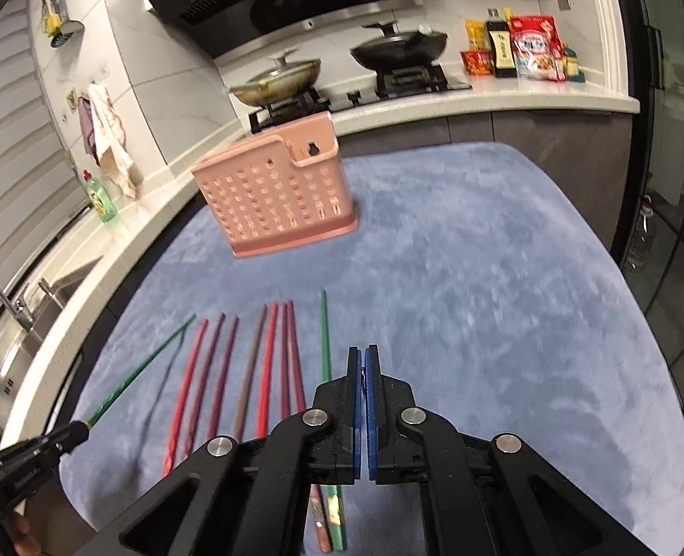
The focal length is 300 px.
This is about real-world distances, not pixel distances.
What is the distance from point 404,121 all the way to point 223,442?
2.482 feet

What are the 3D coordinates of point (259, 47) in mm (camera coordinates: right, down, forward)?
(-361, -952, 966)

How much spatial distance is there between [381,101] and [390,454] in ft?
2.802

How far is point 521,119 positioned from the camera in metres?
0.610

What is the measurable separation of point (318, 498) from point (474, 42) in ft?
4.546

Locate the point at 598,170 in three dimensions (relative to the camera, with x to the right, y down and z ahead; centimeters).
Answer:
(77.7, -33.7, 64.2)

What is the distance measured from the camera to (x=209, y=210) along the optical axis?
0.624 m

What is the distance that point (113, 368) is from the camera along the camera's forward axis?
328 mm

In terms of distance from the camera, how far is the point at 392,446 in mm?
71

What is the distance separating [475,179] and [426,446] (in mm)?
422

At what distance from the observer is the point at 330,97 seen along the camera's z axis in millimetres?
1086

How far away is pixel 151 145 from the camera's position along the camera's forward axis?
750 mm

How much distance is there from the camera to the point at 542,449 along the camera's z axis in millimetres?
142

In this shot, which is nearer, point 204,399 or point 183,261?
point 204,399

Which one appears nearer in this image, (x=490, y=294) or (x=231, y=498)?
(x=231, y=498)

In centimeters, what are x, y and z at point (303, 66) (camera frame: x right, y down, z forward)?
(-13.3, -66.8, 78.9)

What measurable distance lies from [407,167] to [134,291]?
583 millimetres

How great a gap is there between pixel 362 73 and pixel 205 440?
131.3cm

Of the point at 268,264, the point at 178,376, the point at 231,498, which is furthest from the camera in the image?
the point at 268,264

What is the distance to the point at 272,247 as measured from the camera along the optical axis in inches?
15.89

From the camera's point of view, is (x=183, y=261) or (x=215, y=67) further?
(x=215, y=67)

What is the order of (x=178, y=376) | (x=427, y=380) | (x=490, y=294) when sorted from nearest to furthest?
(x=427, y=380), (x=490, y=294), (x=178, y=376)

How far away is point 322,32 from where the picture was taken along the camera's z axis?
0.940m
